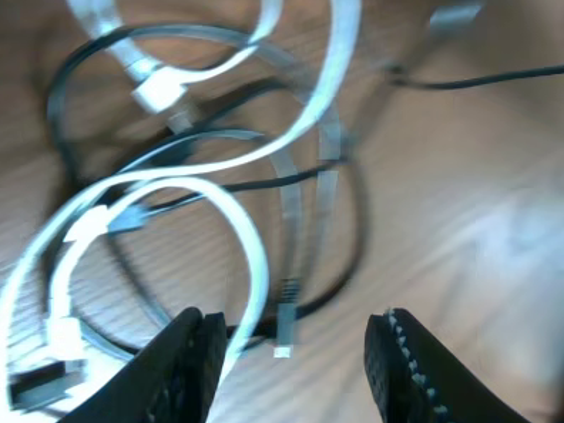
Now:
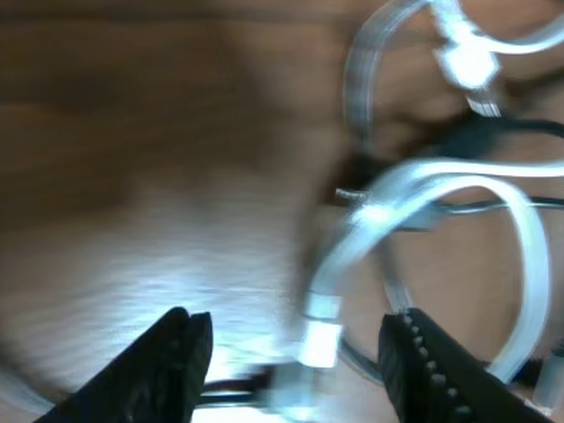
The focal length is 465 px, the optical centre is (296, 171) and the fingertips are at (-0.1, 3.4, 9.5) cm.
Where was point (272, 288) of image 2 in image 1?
[12, 304]
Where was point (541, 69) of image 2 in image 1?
[229, 87]
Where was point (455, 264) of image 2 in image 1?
[183, 252]
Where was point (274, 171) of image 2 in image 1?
out of view
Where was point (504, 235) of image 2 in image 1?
[220, 221]
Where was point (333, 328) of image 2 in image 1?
[72, 323]
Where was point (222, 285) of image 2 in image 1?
out of view
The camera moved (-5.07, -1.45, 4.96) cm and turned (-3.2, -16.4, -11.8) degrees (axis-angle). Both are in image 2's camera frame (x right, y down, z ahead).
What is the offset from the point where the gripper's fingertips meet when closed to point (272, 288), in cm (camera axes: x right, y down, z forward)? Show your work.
In image 1: (12, 304)
Lens distortion: small
Corrected for the turn = (12, 304) rotated by (3.2, 16.4, 11.8) degrees = (157, 222)
Shift in x = 157 - 272 = -115 px
Pixels from centre = 157 - 296 = -139 px
Depth = (focal length · move right - pixels from centre · move ahead) / shift = (465 · (-5.07) - (-139) · 4.96) / (-115) = (-2357.55 - (-689.44)) / (-115) = -1668.11 / (-115) = 14.5 cm
Right of the camera = (x - centre x) · depth / focal length = (272 - 296) · 14.5 / 465 = -0.7 cm
Down from the camera = (y - centre y) · depth / focal length = (288 - 171) · 14.5 / 465 = 3.6 cm
From the fingertips = (right, down, depth) - fingertips = (-0.7, 3.6, 14.5) - (-0.1, 3.4, 9.5) = (-0.6, 0.2, 5.0) cm
Would closing now pinch that exact spot? no
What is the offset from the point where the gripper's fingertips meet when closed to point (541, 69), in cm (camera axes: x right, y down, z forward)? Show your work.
In image 1: (229, 87)
Lens distortion: small
Corrected for the turn = (229, 87) rotated by (3.2, 16.4, 11.8) degrees = (384, 61)
Shift in x = 384 - 541 = -157 px
Pixels from centre = 384 - 296 = 88 px
Depth = (focal length · move right - pixels from centre · move ahead) / shift = (465 · (-5.07) - 88 · 4.96) / (-157) = (-2357.55 - 436.48) / (-157) = -2794.03 / (-157) = 17.8 cm
Right of the camera ≈ 9.5 cm
Down from the camera ≈ -4.0 cm
From the fingertips = (right, down, depth) - fingertips = (9.5, -4.0, 17.8) - (-0.1, 3.4, 9.5) = (9.6, -7.4, 8.3) cm
Would closing now pinch that exact spot? no
